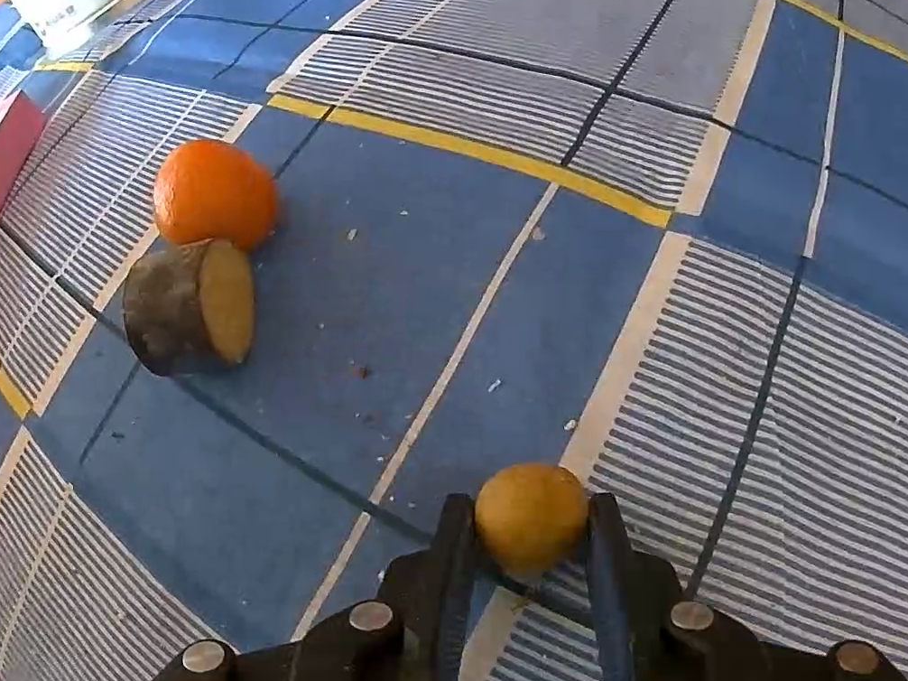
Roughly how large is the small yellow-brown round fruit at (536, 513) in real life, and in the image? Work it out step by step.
Physical span ≈ 2.5 cm
Edges: (484, 550), (580, 482)
Apparent span = √((580 − 484)² + (550 − 482)²) = 118 px
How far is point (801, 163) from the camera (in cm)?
16.1
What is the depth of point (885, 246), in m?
0.147
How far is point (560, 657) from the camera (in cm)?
11.1
